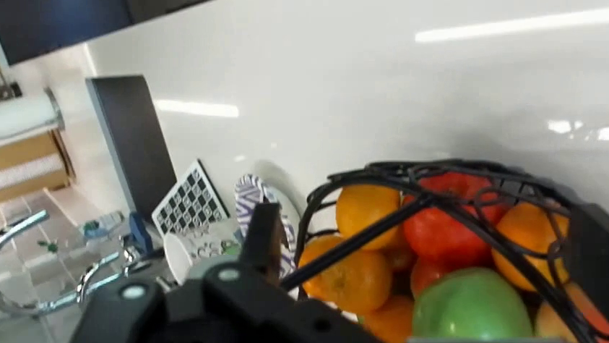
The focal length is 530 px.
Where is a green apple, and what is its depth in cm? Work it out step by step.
Position in the image: (469, 306)
Edge pixels: (415, 304), (523, 304)
Span in the image = 523 - 415 = 108 px
True span ~ 6.2 cm
Distance from the camera = focal length * true span / span in the image = 530 * 6.2 / 108 = 30.4 cm
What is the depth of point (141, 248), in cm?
150.5
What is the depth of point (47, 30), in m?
2.544
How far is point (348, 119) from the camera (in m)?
0.508
